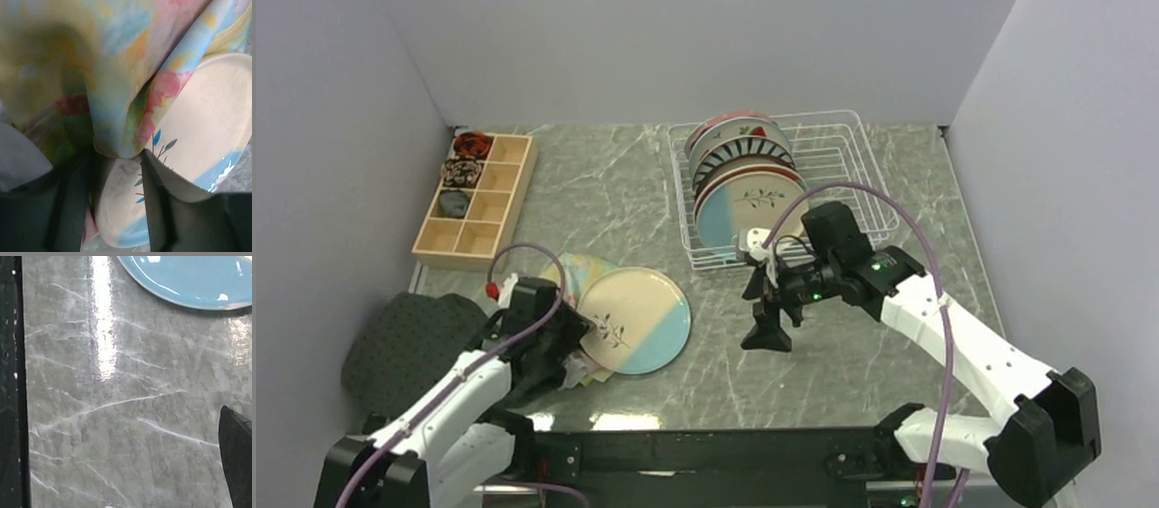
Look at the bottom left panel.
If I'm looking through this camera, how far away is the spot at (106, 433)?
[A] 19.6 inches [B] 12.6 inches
B
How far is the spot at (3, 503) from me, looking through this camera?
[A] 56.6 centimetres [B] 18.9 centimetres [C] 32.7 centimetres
C
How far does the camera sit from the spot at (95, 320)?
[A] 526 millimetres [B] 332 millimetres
B
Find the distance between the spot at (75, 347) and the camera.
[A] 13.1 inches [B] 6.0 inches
A
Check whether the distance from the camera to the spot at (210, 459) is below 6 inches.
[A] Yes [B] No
B
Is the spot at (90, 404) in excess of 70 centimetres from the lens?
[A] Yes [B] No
B
